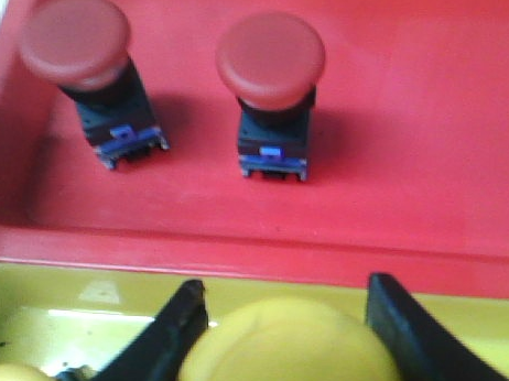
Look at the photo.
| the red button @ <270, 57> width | 3.6cm. |
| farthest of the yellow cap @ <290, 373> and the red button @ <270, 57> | The red button. |
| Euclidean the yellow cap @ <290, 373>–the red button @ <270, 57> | 12.7cm. |
